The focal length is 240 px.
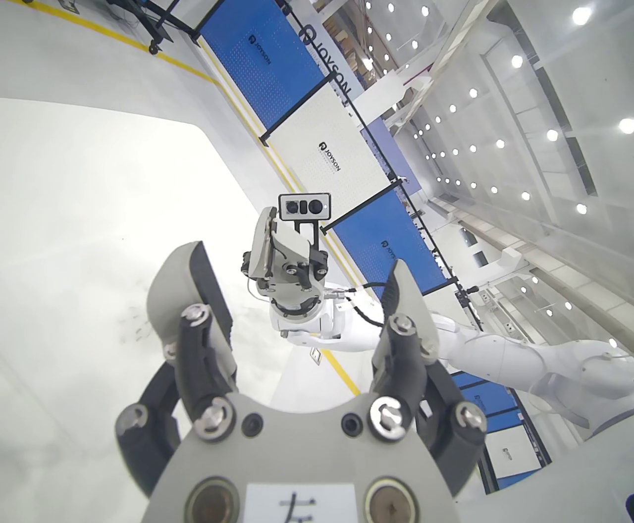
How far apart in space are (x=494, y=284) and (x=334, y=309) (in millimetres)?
7396

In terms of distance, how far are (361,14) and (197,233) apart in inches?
326.26

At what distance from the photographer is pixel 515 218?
6.09 metres

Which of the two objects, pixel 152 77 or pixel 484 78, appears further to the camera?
pixel 484 78

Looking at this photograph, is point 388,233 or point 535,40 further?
point 535,40

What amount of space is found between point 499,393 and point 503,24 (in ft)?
20.24

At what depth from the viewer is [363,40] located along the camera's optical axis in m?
5.84

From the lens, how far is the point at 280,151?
3.00 m

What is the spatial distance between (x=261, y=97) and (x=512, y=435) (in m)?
6.36

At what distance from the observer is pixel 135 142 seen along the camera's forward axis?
41.6cm

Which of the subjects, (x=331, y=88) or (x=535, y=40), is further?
(x=535, y=40)

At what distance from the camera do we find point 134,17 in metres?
1.83

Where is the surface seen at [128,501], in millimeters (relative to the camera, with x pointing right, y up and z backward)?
(-179, -238, -208)

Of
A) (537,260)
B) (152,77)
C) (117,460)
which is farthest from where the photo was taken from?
(537,260)

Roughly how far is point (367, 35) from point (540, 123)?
4.61m

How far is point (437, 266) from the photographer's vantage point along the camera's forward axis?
299.9 cm

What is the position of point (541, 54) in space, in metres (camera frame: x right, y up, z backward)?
(3.870, 3.446, -3.394)

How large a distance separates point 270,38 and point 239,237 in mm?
3116

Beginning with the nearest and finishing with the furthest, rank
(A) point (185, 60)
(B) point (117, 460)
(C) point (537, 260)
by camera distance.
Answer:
(B) point (117, 460)
(A) point (185, 60)
(C) point (537, 260)

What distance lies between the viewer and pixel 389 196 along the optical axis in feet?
9.29

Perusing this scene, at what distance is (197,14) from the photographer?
2457 millimetres

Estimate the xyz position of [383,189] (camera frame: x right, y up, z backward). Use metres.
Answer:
(0.903, 0.864, -2.829)

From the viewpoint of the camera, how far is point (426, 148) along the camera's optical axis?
6730 mm
